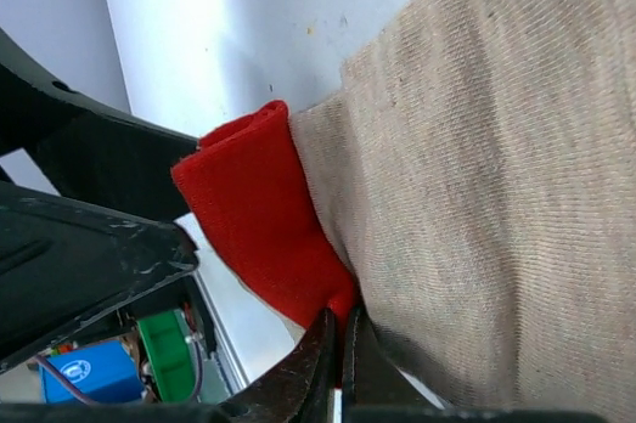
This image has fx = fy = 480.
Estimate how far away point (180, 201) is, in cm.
19.2
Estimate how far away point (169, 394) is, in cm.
85.4
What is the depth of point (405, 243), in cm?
10.4
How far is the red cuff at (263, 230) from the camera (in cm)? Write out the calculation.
Actual size ≈ 6.1 cm
Edge pixels: (223, 126), (301, 325)
Size in the image = sqrt((301 - 223)^2 + (325 - 126)^2) = 214 px
Distance = focal length * actual size / size in the image = 480 * 6.1 / 214 = 13.7 cm
